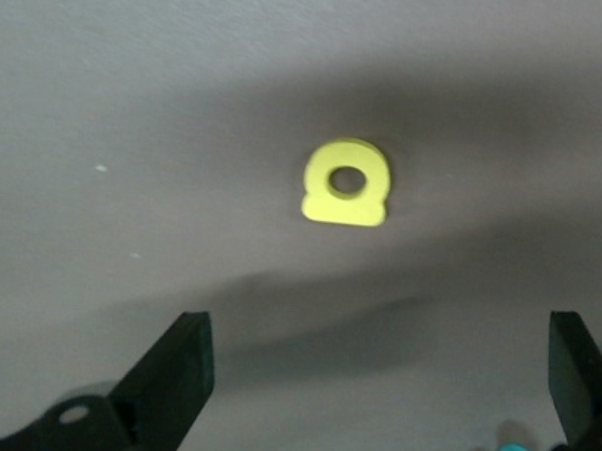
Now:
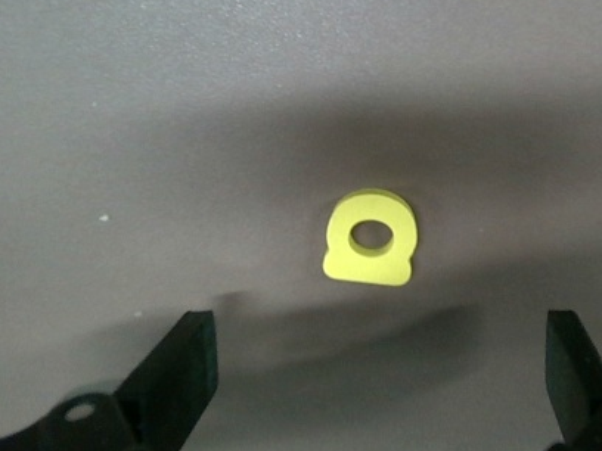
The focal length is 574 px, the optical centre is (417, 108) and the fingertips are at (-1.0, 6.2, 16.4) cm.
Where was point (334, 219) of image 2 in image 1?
[312, 165]
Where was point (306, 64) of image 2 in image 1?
[283, 23]
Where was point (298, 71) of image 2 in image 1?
[276, 30]
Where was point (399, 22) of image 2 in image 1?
out of view
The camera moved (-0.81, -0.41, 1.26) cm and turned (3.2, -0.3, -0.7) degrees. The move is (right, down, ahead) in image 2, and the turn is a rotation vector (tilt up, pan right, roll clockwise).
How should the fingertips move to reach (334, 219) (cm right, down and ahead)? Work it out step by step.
Match in image 1: (312, 165)
Lens distortion: small
Without the rotation = (312, 165) rotated by (-3.2, 0.3, 0.7) degrees = (313, 196)
Shift in y = 196 - 219 = -23 px
Pixels from centre = 196 - 108 = 88 px
Depth = (focal length * move down - pixels from centre * move ahead) / shift = (574 * (-0.41) - 88 * 1.26) / (-23) = (-235.34 - 110.88) / (-23) = -346.22 / (-23) = 15.1 cm
Right of the camera = (x - centre x) * depth / focal length = (334 - 417) * 15.1 / 574 = -2.2 cm
Down from the camera = (y - centre y) * depth / focal length = (219 - 108) * 15.1 / 574 = 2.9 cm
From the fingertips = (right, down, depth) - fingertips = (-2.2, 2.9, 15.1) - (-1.0, 6.2, 16.4) = (-1.2, -3.3, -1.3) cm
Is that point where the fingertips would close? no
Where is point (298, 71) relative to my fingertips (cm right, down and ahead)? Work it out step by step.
Match in image 1: (276, 30)
Lens distortion: small, but there's too little parallax to triangulate reliably
Depth ≈ 15.6 cm
Right of the camera = (x - centre x) * depth / focal length = (298 - 417) * 15.6 / 574 = -3.2 cm
Down from the camera = (y - centre y) * depth / focal length = (71 - 108) * 15.6 / 574 = -1.0 cm
From the fingertips = (right, down, depth) - fingertips = (-3.2, -1.0, 15.6) - (-1.0, 6.2, 16.4) = (-2.2, -7.2, -0.8) cm
Is that point where the fingertips would close? no
